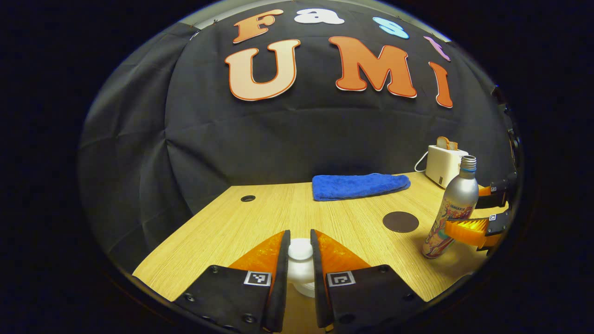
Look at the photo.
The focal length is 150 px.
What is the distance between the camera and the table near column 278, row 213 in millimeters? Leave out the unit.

433

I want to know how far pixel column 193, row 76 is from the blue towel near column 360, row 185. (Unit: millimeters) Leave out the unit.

908

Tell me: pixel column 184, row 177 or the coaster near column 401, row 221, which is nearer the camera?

coaster near column 401, row 221

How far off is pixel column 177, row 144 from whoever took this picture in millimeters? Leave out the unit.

499

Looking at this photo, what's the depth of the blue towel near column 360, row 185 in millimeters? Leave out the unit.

513

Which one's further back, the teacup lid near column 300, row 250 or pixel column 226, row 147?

pixel column 226, row 147

